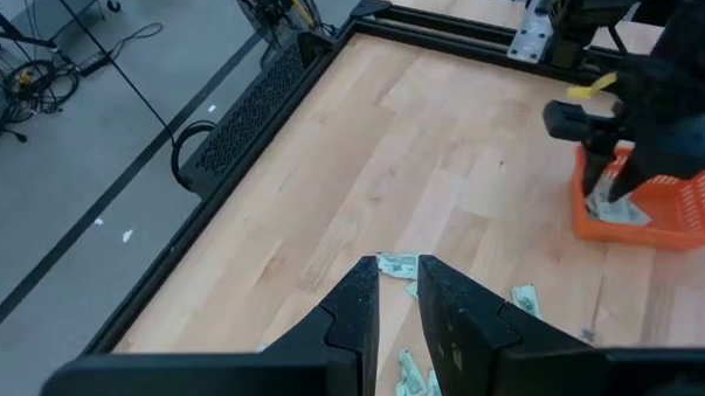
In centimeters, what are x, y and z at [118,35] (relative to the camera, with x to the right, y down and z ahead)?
(-144.2, -100.2, 234.6)

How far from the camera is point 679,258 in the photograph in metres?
0.429

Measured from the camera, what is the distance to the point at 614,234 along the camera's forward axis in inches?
16.65

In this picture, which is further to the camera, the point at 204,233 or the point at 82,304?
the point at 82,304

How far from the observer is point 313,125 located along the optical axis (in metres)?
0.608

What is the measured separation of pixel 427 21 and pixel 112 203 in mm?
1589

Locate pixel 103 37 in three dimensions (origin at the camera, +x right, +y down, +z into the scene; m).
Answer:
(-1.538, -0.989, 2.350)

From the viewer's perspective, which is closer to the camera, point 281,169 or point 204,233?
point 204,233

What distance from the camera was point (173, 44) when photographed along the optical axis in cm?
222.7

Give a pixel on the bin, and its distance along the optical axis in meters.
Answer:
(675,209), 0.457 meters

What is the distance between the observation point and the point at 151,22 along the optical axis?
2.370 metres

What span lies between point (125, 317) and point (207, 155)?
0.569m

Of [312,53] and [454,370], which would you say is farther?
[312,53]

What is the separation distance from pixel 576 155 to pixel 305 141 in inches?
14.71

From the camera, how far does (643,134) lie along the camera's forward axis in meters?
0.344

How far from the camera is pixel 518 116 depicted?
566 millimetres

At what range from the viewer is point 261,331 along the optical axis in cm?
45.0

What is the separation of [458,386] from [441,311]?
1.5 cm
